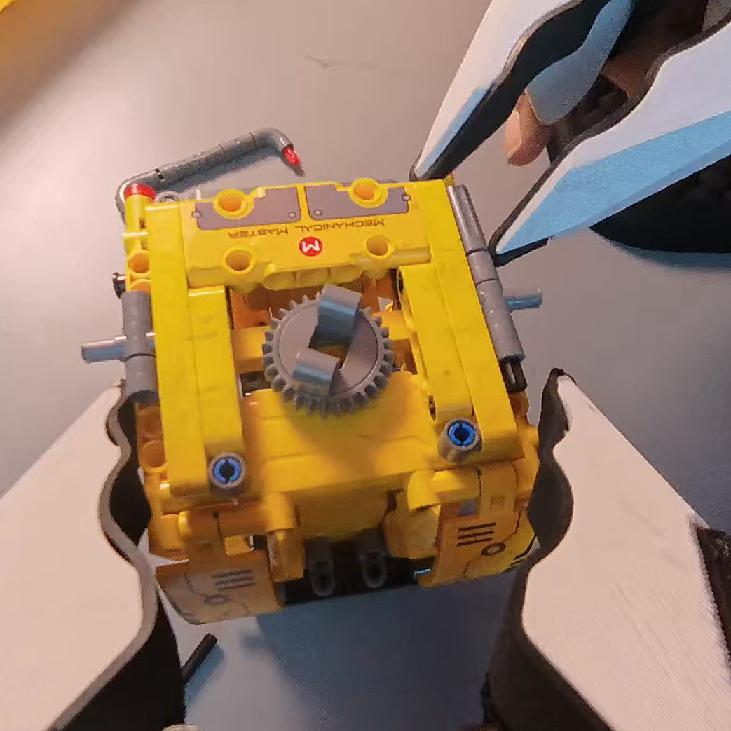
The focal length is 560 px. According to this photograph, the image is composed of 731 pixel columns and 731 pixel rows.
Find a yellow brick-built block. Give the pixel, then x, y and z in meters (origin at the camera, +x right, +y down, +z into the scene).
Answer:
(327,422), at (-0.009, 0.014, 0.122)

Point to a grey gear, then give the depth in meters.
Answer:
(327, 350), 0.128 meters

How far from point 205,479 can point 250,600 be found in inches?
1.69

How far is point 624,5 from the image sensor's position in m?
0.170

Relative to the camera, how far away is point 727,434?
270mm

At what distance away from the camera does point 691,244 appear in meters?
0.307

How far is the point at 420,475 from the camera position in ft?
0.392

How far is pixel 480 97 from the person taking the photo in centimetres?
14.3

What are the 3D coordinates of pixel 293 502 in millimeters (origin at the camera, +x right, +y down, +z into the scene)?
(-16, 30, 117)

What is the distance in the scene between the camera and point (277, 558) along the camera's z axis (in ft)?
0.386

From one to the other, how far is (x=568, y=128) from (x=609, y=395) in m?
0.143

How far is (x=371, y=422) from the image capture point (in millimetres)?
123

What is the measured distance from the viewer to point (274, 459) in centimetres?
11.8

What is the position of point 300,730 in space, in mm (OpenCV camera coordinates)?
(-24, 130, 182)
